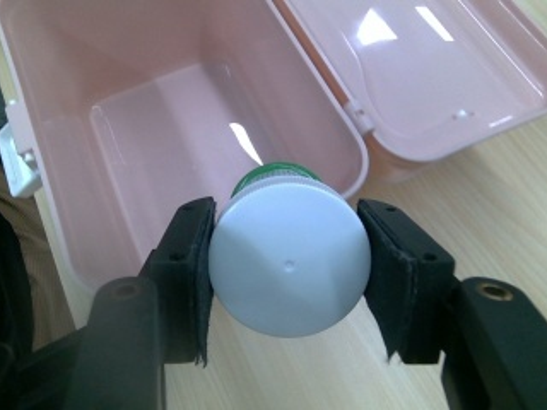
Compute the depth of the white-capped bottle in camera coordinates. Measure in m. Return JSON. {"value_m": 0.086}
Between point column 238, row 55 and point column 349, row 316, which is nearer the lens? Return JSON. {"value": "point column 349, row 316"}
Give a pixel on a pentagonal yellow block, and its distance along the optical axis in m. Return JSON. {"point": null, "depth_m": null}
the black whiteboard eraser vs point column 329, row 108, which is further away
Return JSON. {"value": null}
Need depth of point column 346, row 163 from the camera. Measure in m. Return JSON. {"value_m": 0.222}
